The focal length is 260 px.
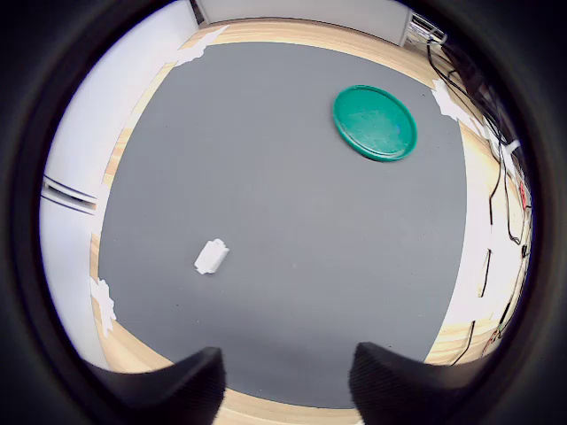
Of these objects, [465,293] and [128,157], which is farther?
[128,157]

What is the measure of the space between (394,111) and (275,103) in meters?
0.12

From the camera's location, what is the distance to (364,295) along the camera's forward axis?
18.4 centimetres

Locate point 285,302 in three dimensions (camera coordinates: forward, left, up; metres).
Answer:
(0.188, 0.000, -0.064)

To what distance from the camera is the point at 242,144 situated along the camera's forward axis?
0.685 ft

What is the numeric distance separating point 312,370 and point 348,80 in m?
0.29

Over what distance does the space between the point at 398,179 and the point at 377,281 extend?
8.9cm

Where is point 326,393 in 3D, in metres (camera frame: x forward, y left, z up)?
(0.171, -0.038, -0.166)

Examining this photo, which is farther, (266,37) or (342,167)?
(266,37)

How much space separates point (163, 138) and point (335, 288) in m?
0.22

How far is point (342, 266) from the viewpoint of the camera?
0.620 ft

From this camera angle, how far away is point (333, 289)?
0.19 meters

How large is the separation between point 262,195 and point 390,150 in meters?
0.12

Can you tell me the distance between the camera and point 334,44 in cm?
22.6

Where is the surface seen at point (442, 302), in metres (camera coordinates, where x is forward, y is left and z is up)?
(0.175, -0.151, -0.080)

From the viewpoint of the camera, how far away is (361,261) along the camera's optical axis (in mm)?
188

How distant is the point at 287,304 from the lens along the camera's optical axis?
187 mm

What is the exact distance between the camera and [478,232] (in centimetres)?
18.1

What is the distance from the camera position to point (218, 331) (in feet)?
0.61

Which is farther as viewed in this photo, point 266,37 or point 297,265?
point 266,37

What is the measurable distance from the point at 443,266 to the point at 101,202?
38.6 centimetres
